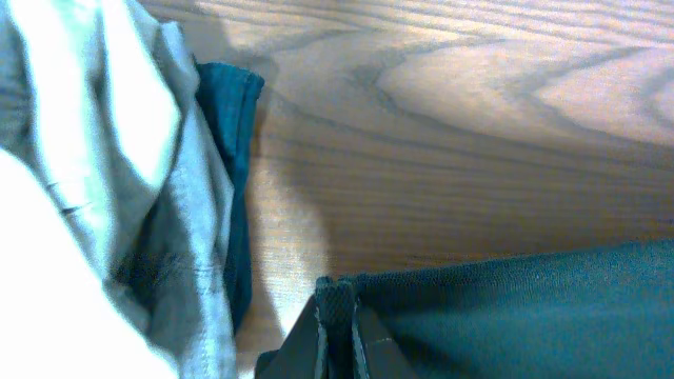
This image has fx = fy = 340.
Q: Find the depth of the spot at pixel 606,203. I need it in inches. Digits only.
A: 9.3
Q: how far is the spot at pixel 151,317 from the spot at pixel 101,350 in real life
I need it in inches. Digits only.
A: 1.4
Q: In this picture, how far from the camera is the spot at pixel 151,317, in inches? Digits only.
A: 5.8
